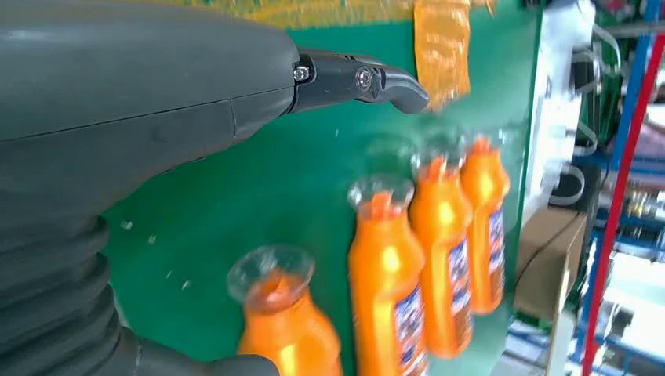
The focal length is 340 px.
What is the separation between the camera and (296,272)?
0.797 feet

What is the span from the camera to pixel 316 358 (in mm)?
252

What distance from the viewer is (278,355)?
240mm

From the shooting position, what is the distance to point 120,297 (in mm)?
202

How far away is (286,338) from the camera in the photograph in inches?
9.46

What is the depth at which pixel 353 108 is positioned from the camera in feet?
1.048

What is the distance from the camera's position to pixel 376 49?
0.326 metres

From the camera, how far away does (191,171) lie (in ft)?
0.725

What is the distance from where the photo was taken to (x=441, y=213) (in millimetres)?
372
